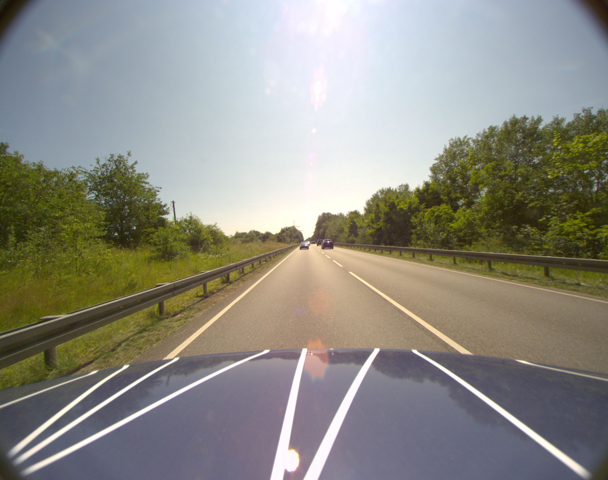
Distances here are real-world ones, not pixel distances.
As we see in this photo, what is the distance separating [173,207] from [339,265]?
22.5 metres

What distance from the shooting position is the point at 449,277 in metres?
8.28

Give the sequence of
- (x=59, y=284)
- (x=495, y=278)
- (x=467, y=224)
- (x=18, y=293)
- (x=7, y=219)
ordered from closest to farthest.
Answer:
(x=18, y=293) → (x=59, y=284) → (x=495, y=278) → (x=7, y=219) → (x=467, y=224)

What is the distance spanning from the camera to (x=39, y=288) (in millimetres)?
5494

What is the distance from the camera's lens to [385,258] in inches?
642

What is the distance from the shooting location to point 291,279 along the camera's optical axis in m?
9.04

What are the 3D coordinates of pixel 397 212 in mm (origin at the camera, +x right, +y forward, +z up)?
(10471, 24258, 3433)

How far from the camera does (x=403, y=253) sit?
16.5 meters

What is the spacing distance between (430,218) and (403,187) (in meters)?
36.5

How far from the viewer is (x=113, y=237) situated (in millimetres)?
16458

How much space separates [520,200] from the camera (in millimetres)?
16583

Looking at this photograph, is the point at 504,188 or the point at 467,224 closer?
the point at 467,224

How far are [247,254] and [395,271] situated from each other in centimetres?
1252

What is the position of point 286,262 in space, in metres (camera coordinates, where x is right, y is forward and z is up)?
(-1.44, 16.71, -1.55)

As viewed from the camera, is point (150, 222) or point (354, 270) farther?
point (150, 222)

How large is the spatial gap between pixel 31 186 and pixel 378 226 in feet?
93.2

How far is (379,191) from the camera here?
49.6 m

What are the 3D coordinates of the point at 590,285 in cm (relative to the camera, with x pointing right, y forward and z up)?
(842, 630, -127)

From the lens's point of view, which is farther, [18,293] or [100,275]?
[100,275]

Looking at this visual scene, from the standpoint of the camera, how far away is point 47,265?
6.80 m

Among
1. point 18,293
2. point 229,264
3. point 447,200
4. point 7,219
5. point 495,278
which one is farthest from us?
point 447,200

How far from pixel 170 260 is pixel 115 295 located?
19.2 feet

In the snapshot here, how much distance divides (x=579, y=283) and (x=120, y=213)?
2617 cm
